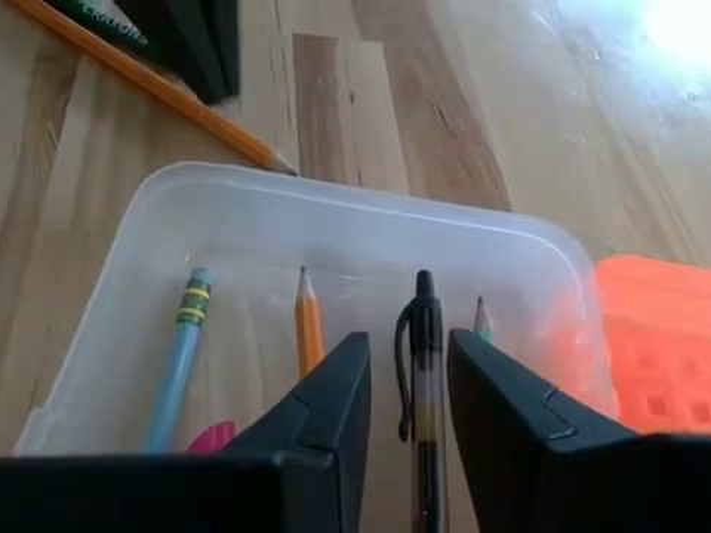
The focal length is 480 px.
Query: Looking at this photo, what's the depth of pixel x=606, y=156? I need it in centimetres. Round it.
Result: 22 centimetres.
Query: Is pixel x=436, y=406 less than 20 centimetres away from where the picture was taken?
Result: Yep.
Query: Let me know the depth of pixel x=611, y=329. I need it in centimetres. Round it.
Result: 17 centimetres.
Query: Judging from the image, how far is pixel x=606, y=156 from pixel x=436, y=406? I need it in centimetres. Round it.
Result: 16 centimetres.
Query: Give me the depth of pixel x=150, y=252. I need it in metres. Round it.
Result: 0.15 metres.
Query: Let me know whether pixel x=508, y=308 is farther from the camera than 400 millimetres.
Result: Nope.
